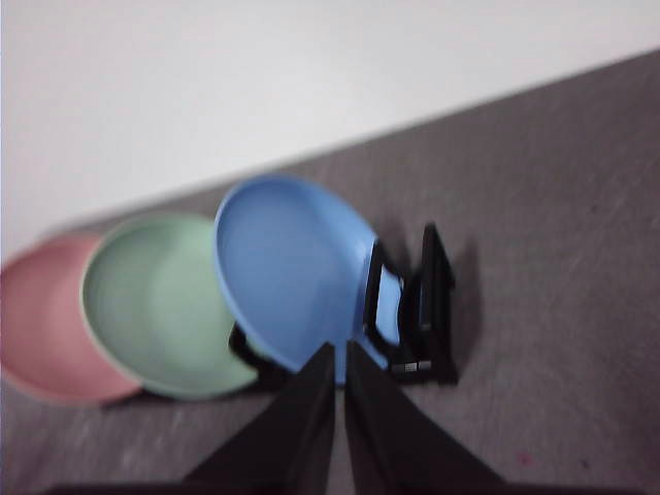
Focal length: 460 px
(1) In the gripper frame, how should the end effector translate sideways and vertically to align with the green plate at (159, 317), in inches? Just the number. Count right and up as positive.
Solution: [-6.8, -6.0]
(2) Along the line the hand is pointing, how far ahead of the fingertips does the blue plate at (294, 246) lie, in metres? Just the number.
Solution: 0.285
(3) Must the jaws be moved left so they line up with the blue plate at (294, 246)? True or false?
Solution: True.
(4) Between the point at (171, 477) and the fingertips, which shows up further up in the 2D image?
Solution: The fingertips.
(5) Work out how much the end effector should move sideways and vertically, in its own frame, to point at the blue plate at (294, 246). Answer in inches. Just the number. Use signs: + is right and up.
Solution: [-1.6, -3.1]
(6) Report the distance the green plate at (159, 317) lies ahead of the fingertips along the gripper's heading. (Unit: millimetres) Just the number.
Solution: 288
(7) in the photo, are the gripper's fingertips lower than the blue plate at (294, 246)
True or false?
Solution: True.
